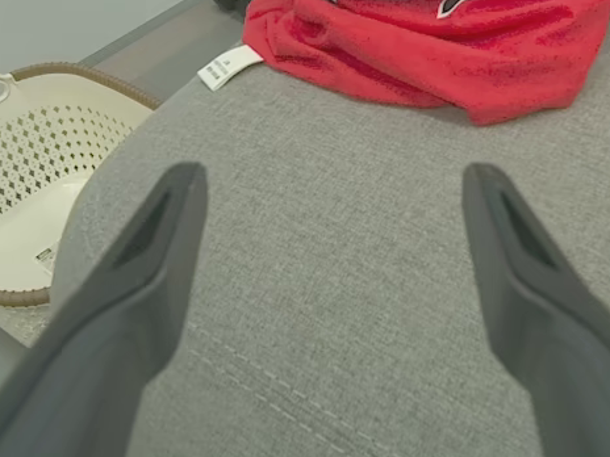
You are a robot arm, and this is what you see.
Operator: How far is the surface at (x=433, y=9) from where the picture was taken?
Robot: Close to 261mm.
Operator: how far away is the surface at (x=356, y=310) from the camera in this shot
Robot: I'd say 215mm.
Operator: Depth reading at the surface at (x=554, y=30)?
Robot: Roughly 245mm from the viewpoint.
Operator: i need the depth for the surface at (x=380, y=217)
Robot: That's 232mm.
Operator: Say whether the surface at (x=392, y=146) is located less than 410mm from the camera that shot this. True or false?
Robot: true
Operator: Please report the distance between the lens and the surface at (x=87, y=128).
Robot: 686mm.
